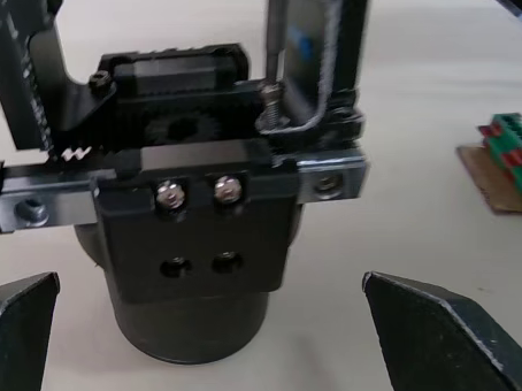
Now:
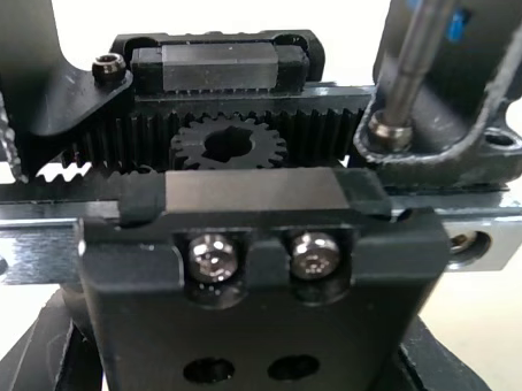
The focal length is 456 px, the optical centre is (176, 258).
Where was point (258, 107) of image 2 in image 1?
[203, 102]
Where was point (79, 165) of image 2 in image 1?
[85, 148]
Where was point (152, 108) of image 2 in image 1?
[131, 108]
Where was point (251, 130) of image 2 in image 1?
[197, 118]
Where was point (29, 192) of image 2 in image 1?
[57, 167]
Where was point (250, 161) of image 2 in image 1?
[196, 139]
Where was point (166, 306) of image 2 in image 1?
[146, 227]
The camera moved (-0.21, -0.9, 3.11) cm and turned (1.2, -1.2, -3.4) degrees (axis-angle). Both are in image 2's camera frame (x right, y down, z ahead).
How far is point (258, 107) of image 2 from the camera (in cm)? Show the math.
Same point in image 1: (203, 102)
Lens distortion: small
Without the rotation = (203, 102) rotated by (-1.2, 1.2, 3.4) degrees = (221, 114)
Parallax in x = 221 - 258 = -37 px
Pixels from centre = 221 - 176 = 45 px
Depth = (focal length · move right - pixels from centre · move ahead) / parallax = (456 · (-0.21) - 45 · 3.11) / (-37) = (-95.76 - 139.95) / (-37) = -235.71 / (-37) = 6.4 cm
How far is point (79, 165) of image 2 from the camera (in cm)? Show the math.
Same point in image 1: (85, 148)
Lens distortion: small
Without the rotation = (85, 148) rotated by (-1.2, 1.2, 3.4) degrees = (102, 154)
Parallax in x = 102 - 79 = 23 px
Pixels from centre = 102 - 176 = -74 px
Depth = (focal length · move right - pixels from centre · move ahead) / parallax = (456 · (-0.21) - (-74) · 3.11) / 23 = (-95.76 - (-230.14)) / 23 = 134.38 / 23 = 5.8 cm
